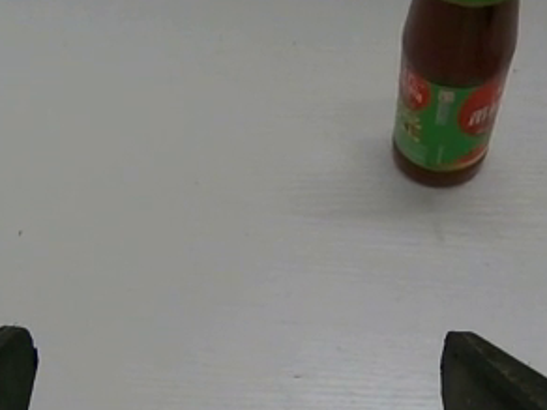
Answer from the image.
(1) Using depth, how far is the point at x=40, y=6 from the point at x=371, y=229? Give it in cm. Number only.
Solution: 29.5
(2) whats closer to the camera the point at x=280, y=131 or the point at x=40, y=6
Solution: point at x=280, y=131
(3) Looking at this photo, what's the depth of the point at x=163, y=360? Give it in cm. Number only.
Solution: 37.2
